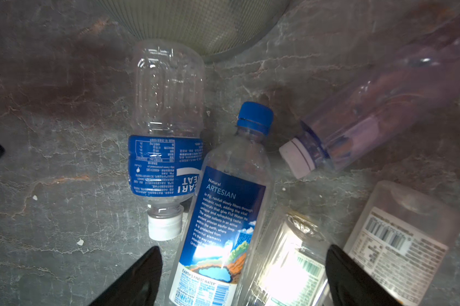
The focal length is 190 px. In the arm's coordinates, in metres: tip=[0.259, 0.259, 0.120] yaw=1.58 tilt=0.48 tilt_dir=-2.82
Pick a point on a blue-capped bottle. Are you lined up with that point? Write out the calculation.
Blue-capped bottle: at (223, 220)
Going straight down, the gripper lands at: (248, 223)
Gap right in the picture ≈ -0.019 m
Gap up in the picture ≈ 0.002 m
Picture right, in the arm's axes = (cos(yaw), sin(yaw)) = (cos(1.58), sin(1.58)) = (-0.009, 1.000)
Picture up, in the arm's axes = (-sin(yaw), cos(yaw)) = (-1.000, -0.009)
Move = gap right × picture right + gap up × picture up = -0.019 × (-0.009, 1.000) + 0.002 × (-1.000, -0.009) = (-0.002, -0.019) m
New position = tip + move = (0.259, 0.259) + (-0.002, -0.019) = (0.257, 0.240) m
Length of the move = √((-0.002)² + (-0.019)²) = 0.019 m
Lined up (within 0.02 m)? 0.019 < 0.02, so yes
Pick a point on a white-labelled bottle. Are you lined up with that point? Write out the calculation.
White-labelled bottle: at (399, 242)
Going straight down, the gripper lands at: (248, 223)
Gap right in the picture ≈ 0.111 m
Gap up in the picture ≈ -0.013 m
Picture right, in the arm's axes = (cos(yaw), sin(yaw)) = (cos(1.58), sin(1.58)) = (-0.009, 1.000)
Picture up, in the arm's axes = (-sin(yaw), cos(yaw)) = (-1.000, -0.009)
Move = gap right × picture right + gap up × picture up = 0.111 × (-0.009, 1.000) + (-0.013) × (-1.000, -0.009) = (0.012, 0.111) m
New position = tip + move = (0.259, 0.259) + (0.012, 0.111) = (0.271, 0.370) m
Length of the move = √(0.012² + 0.111²) = 0.112 m
Lined up (within 0.02 m)? 0.112 ≥ 0.02, so no
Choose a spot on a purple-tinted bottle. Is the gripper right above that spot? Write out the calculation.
Purple-tinted bottle: at (380, 107)
Going straight down, the gripper lands at: (248, 223)
Gap right in the picture ≈ 0.098 m
Gap up in the picture ≈ 0.081 m
Picture right, in the arm's axes = (cos(yaw), sin(yaw)) = (cos(1.58), sin(1.58)) = (-0.009, 1.000)
Picture up, in the arm's axes = (-sin(yaw), cos(yaw)) = (-1.000, -0.009)
Move = gap right × picture right + gap up × picture up = 0.098 × (-0.009, 1.000) + 0.081 × (-1.000, -0.009) = (-0.082, 0.097) m
New position = tip + move = (0.259, 0.259) + (-0.082, 0.097) = (0.177, 0.356) m
Length of the move = √((-0.082)² + 0.097²) = 0.127 m
Lined up (within 0.02 m)? 0.127 ≥ 0.02, so no
